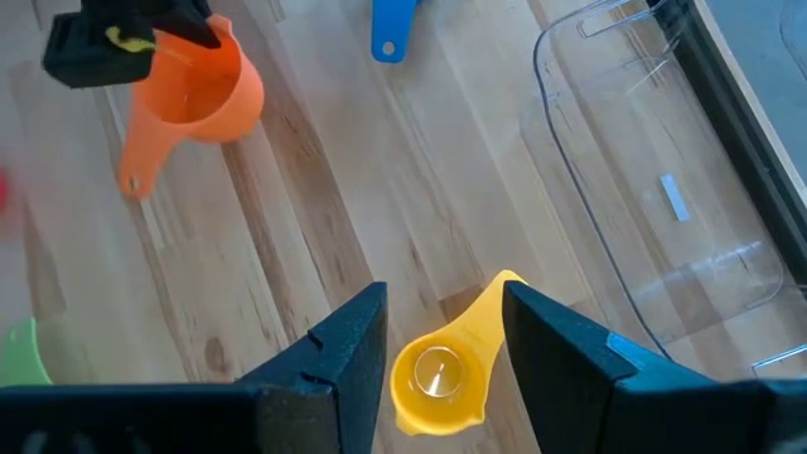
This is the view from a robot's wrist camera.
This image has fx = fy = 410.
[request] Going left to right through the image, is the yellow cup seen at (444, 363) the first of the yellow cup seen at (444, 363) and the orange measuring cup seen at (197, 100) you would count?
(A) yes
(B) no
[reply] B
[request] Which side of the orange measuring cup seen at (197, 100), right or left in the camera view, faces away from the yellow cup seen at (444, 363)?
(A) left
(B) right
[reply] A
